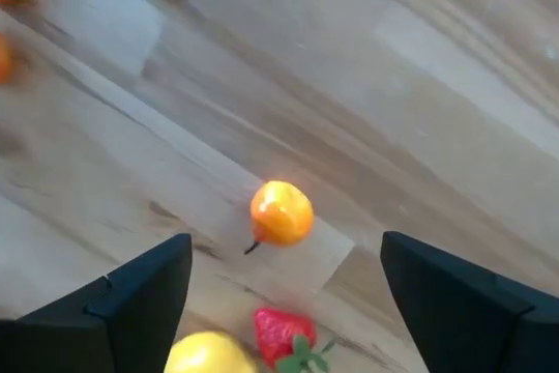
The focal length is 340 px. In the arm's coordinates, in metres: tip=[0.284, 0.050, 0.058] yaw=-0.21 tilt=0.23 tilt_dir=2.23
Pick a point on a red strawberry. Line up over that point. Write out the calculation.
Red strawberry: at (286, 330)
Spot straight below the gripper: (304, 205)
Error right in the picture ≈ -0.006 m
Error up in the picture ≈ -0.066 m
Picture right, in the arm's axes = (cos(yaw), sin(yaw)) = (cos(-0.21), sin(-0.21)) = (0.978, -0.208)
Picture up, in the arm's axes = (-sin(yaw), cos(yaw)) = (0.208, 0.978)
Move = error right × picture right + error up × picture up = -0.006 × (0.978, -0.208) + (-0.066) × (0.208, 0.978) = (-0.020, -0.063) m
Target = tip + move = (0.284, 0.050) + (-0.020, -0.063) = (0.264, -0.013) m
Distance to move = √((-0.020)² + (-0.063)²) = 0.066 m
Lined up already (within 0.02 m)? 0.066 ≥ 0.02, so no
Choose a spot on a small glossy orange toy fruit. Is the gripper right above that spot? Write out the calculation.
Small glossy orange toy fruit: at (281, 206)
Spot straight below the gripper: (304, 205)
Error right in the picture ≈ -0.010 m
Error up in the picture ≈ 0.000 m
Picture right, in the arm's axes = (cos(yaw), sin(yaw)) = (cos(-0.21), sin(-0.21)) = (0.978, -0.208)
Picture up, in the arm's axes = (-sin(yaw), cos(yaw)) = (0.208, 0.978)
Move = error right × picture right + error up × picture up = -0.010 × (0.978, -0.208) + 0.000 × (0.208, 0.978) = (-0.010, 0.002) m
Target = tip + move = (0.284, 0.050) + (-0.010, 0.002) = (0.274, 0.052) m
Distance to move = √((-0.010)² + 0.002²) = 0.010 m
Lined up (within 0.02 m)? 0.010 < 0.02, so yes
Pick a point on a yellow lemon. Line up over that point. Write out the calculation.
Yellow lemon: at (207, 352)
Spot straight below the gripper: (304, 205)
Error right in the picture ≈ -0.046 m
Error up in the picture ≈ -0.077 m
Picture right, in the arm's axes = (cos(yaw), sin(yaw)) = (cos(-0.21), sin(-0.21)) = (0.978, -0.208)
Picture up, in the arm's axes = (-sin(yaw), cos(yaw)) = (0.208, 0.978)
Move = error right × picture right + error up × picture up = -0.046 × (0.978, -0.208) + (-0.077) × (0.208, 0.978) = (-0.061, -0.066) m
Target = tip + move = (0.284, 0.050) + (-0.061, -0.066) = (0.223, -0.016) m
Distance to move = √((-0.061)² + (-0.066)²) = 0.090 m
Lined up already (within 0.02 m)? 0.090 ≥ 0.02, so no
